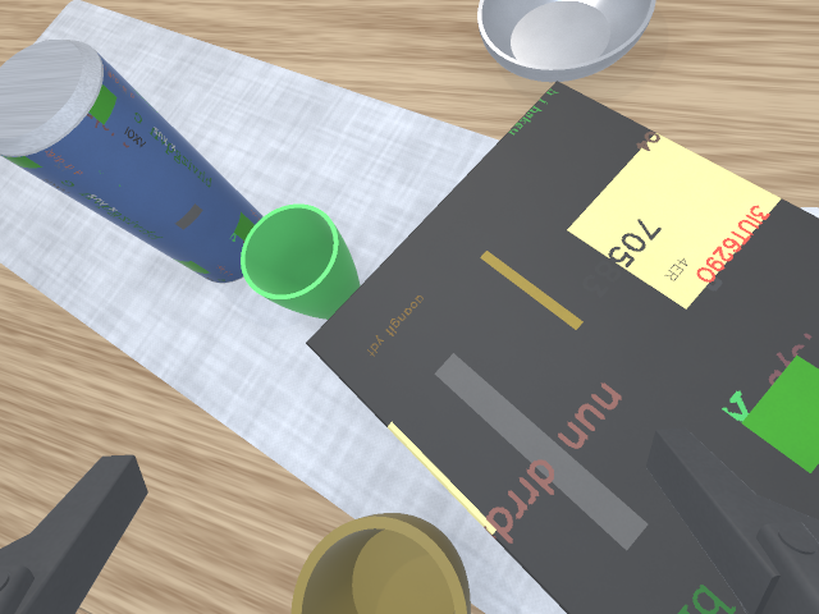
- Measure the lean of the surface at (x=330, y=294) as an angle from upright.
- 5°.
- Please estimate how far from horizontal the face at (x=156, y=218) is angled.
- 90°.
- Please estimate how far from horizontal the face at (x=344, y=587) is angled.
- 80°.
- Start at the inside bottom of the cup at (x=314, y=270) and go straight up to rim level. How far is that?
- 5.9 centimetres.
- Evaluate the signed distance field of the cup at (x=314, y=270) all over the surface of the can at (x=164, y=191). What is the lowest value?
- 3.0 centimetres.
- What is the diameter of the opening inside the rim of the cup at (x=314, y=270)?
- 4.4 centimetres.
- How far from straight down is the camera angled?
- 22°.
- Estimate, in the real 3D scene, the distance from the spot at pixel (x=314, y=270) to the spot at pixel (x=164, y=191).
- 8.5 centimetres.
